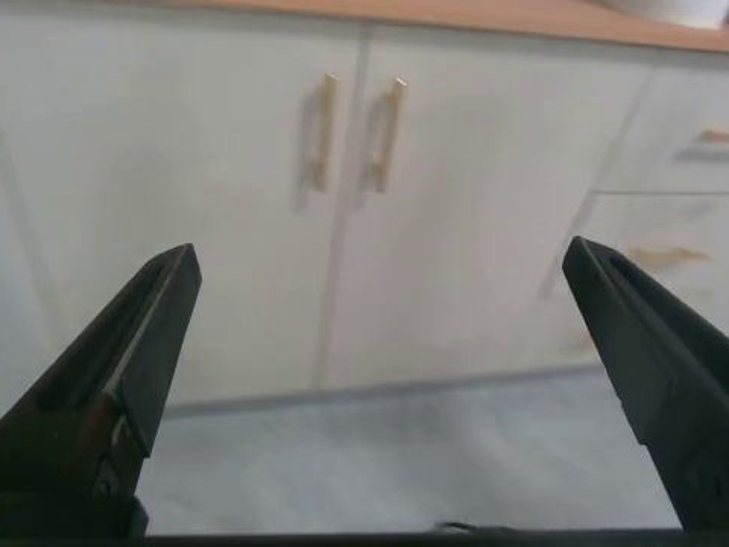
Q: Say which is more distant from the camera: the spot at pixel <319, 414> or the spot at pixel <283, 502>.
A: spot at pixel <319, 414>
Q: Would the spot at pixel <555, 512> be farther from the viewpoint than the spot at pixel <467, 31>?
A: Yes.
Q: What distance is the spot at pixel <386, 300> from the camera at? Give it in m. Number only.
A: 0.838
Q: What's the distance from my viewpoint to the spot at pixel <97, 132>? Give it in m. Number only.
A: 0.548
